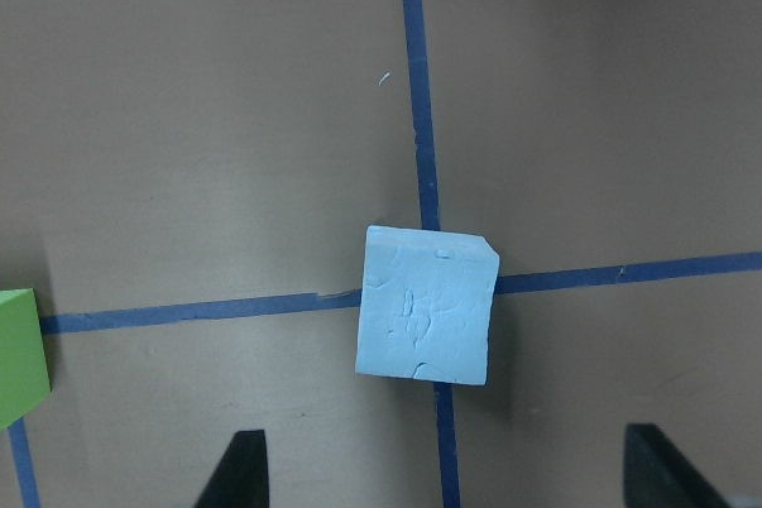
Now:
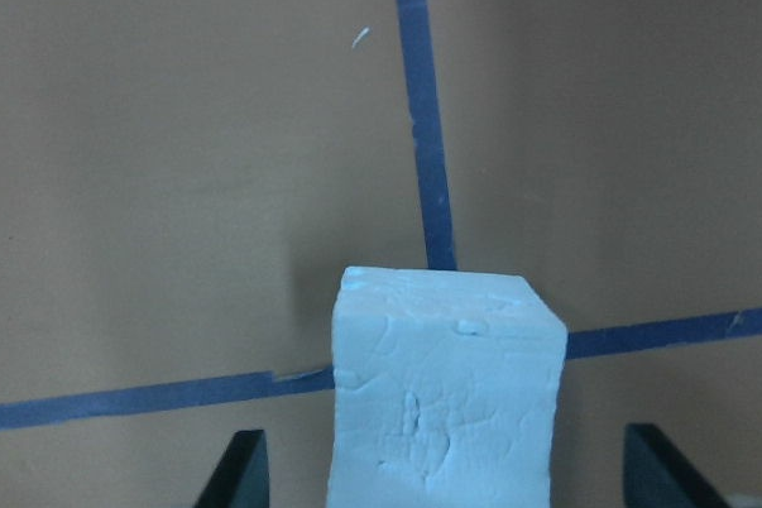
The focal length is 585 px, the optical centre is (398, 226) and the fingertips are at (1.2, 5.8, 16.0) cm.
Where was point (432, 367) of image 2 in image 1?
[422, 276]
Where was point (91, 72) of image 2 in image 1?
[212, 92]
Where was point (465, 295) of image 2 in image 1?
[443, 241]
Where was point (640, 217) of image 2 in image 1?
[559, 200]
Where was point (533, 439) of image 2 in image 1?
[479, 321]
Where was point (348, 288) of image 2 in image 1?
[372, 234]
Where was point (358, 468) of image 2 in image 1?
[376, 334]
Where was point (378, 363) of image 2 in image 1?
[391, 272]
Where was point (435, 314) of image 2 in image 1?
[424, 246]
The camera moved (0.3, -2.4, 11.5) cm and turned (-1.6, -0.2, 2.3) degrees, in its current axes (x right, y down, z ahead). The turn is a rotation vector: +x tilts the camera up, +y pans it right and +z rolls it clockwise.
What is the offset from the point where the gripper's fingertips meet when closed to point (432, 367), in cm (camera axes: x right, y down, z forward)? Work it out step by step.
Same point in image 1: (422, 276)
Lens distortion: small
Corrected for the turn = (422, 276) rotated by (1.6, 0.2, -2.3) degrees = (426, 259)
Shift in y = 259 - 367 = -108 px
Pixels from centre = 259 - 226 = 33 px
Depth = (focal length * move down - pixels from centre * move ahead) / shift = (585 * (-2.4) - 33 * 11.5) / (-108) = (-1404 - 379.5) / (-108) = -1783.5 / (-108) = 16.5 cm
Right of the camera = (x - centre x) * depth / focal length = (432 - 398) * 16.5 / 585 = 1.0 cm
Down from the camera = (y - centre y) * depth / focal length = (367 - 226) * 16.5 / 585 = 4.0 cm
From the fingertips = (right, down, depth) - fingertips = (1.0, 4.0, 16.5) - (1.2, 5.8, 16.0) = (-0.2, -1.8, 0.5) cm
Between the fingers? maybe
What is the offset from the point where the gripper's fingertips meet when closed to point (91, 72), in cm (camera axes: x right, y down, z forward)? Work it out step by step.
Same point in image 1: (212, 92)
Lens distortion: small
Corrected for the turn = (212, 92) rotated by (1.6, 0.2, -2.3) degrees = (207, 82)
Shift in x = 207 - 91 = 116 px
Pixels from centre = 207 - 398 = -191 px
Depth = (focal length * move right - pixels from centre * move ahead) / shift = (585 * 0.3 - (-191) * 11.5) / 116 = (175.5 - (-2196.5)) / 116 = 2372 / 116 = 20.4 cm
Right of the camera = (x - centre x) * depth / focal length = (91 - 398) * 20.4 / 585 = -10.7 cm
Down from the camera = (y - centre y) * depth / focal length = (72 - 226) * 20.4 / 585 = -5.4 cm
From the fingertips = (right, down, depth) - fingertips = (-10.7, -5.4, 20.4) - (1.2, 5.8, 16.0) = (-11.9, -11.2, 4.4) cm
Between the fingers? no
